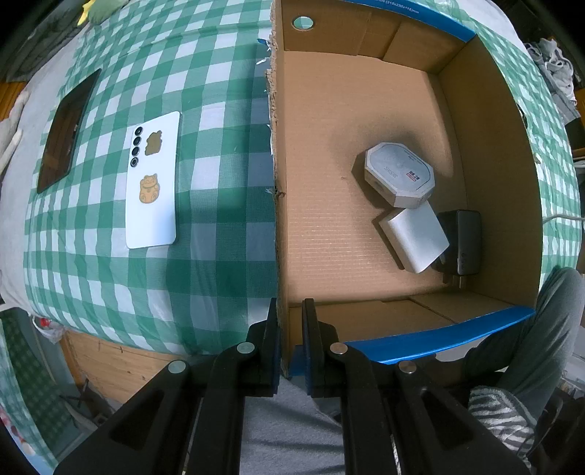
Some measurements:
Q: Check whether the distance from the camera to pixel (308,315) is below 0.2 m.
A: yes
Q: Compute the depth of pixel (265,112) in camera coordinates.
A: 0.206 m
Q: What is the distance between pixel (265,112) and pixel (392,149), measured point to point?
A: 0.134 m
Q: Need depth of pixel (103,181) from the camera.
A: 0.211 m
